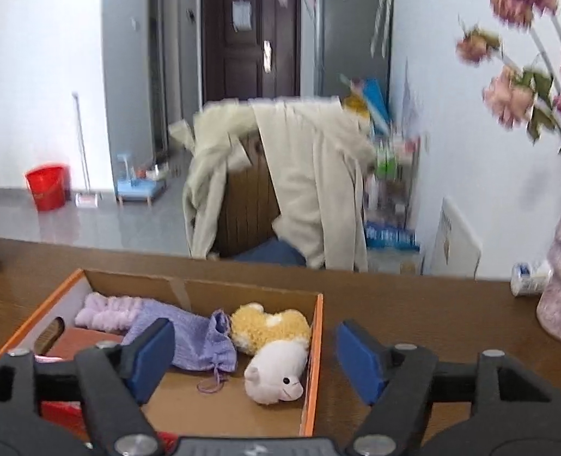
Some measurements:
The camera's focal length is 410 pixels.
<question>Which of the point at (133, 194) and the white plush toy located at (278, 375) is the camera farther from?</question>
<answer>The point at (133, 194).</answer>
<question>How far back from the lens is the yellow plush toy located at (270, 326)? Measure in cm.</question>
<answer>~44.3 cm.</answer>
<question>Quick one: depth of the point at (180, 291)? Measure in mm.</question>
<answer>~499 mm.</answer>
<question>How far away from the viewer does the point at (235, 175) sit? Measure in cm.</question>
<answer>~113.7 cm.</answer>
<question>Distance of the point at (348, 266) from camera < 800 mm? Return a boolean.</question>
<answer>False</answer>
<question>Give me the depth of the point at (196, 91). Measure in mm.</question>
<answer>~4474 mm.</answer>
